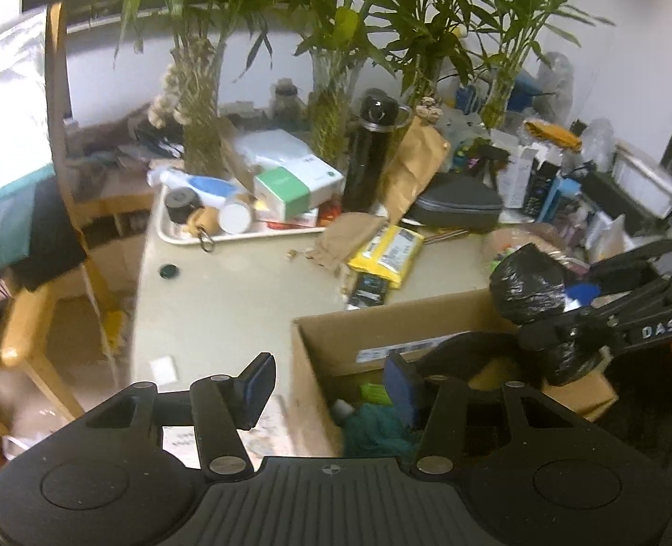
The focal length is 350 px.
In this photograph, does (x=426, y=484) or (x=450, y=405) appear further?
(x=450, y=405)

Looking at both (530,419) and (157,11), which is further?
(157,11)

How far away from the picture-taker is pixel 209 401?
0.085 meters

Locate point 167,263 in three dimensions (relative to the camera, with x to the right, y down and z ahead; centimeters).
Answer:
(-26.8, -1.7, 51.2)

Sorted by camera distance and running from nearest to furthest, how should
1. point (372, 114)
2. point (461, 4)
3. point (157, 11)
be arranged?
1. point (372, 114)
2. point (461, 4)
3. point (157, 11)

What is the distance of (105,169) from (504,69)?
1.116 meters

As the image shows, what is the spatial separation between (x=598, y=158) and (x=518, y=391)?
1.087m

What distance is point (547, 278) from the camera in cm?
19.2

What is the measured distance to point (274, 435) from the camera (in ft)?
1.137

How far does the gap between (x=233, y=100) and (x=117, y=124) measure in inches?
15.44

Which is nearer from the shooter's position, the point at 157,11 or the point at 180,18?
the point at 180,18

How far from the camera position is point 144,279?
0.480 m

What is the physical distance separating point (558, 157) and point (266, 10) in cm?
70.6

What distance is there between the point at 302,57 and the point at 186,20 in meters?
0.652

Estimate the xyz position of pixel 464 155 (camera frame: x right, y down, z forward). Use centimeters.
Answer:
(31.1, -28.5, 77.4)

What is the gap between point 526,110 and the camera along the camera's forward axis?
0.925 metres

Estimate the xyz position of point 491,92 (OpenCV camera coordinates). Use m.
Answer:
(0.405, -0.470, 0.756)

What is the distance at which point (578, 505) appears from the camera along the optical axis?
3.9 centimetres

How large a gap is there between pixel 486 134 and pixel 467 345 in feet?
2.161

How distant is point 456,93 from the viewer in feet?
3.848

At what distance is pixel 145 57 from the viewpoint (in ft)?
2.751

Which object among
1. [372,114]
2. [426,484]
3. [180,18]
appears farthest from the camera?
[372,114]

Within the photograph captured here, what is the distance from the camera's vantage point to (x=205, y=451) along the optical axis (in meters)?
0.062
